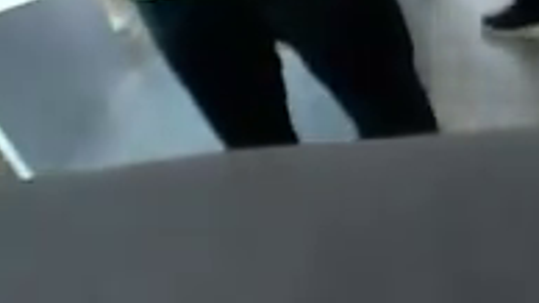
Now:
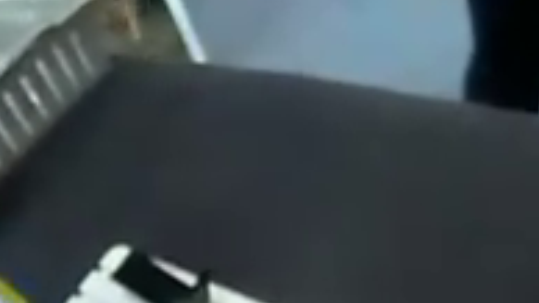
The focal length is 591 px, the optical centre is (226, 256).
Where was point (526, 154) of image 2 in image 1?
[185, 188]
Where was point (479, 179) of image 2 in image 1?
[148, 218]
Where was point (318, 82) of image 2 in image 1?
[45, 179]
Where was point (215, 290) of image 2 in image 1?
out of view
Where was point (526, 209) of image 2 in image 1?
[180, 229]
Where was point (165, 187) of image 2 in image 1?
out of view
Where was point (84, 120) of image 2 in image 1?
out of view
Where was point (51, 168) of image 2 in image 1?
out of view
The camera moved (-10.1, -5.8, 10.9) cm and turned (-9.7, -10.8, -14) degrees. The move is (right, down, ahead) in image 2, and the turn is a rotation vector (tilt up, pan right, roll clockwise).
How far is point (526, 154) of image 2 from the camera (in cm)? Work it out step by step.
Match in image 1: (185, 188)
Lens distortion: too large to triangulate
Depth ≈ 30.3 cm
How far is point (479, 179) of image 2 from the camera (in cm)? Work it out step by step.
Match in image 1: (148, 218)
Lens distortion: too large to triangulate
Depth ≈ 30.4 cm
